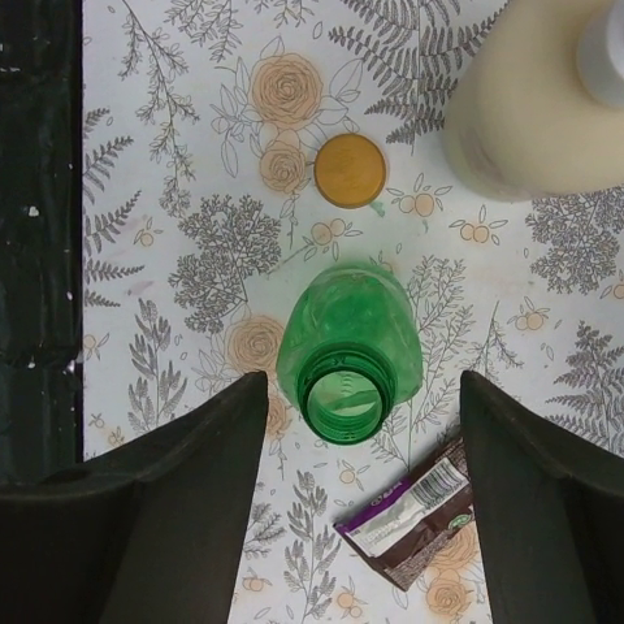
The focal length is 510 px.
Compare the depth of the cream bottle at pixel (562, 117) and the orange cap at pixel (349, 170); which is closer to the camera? cream bottle
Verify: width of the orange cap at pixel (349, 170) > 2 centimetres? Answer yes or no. yes
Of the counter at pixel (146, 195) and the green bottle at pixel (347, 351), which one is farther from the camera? counter
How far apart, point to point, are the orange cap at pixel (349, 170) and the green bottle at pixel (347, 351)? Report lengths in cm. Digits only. 15.0
